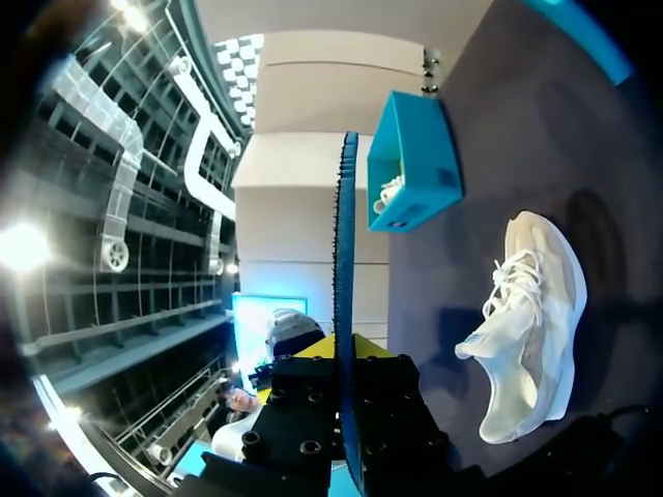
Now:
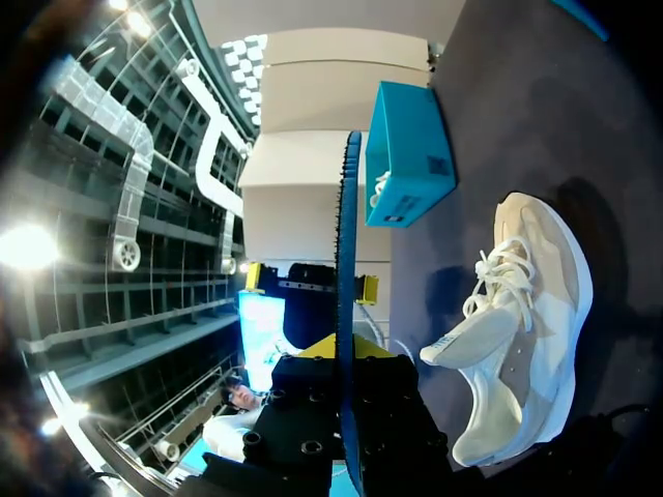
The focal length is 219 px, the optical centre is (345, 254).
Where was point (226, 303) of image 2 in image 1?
[213, 305]
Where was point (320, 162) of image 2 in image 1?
[315, 163]
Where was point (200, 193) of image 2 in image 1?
[188, 192]
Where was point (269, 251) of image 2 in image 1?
[263, 252]
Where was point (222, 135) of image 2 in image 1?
[211, 134]
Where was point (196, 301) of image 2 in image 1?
[183, 302]
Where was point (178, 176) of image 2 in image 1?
[167, 175]
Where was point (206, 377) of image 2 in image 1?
[195, 379]
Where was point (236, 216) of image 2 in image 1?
[224, 217]
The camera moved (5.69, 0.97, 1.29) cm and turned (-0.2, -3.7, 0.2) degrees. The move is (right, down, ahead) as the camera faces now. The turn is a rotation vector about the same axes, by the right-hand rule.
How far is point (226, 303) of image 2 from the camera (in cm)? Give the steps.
Same point in image 1: (213, 305)
Lens distortion: too large to triangulate
Estimated depth ~ 663.1 cm
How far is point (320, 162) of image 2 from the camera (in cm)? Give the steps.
Same point in image 1: (315, 163)
Lens distortion: too large to triangulate
Estimated depth ~ 178.8 cm
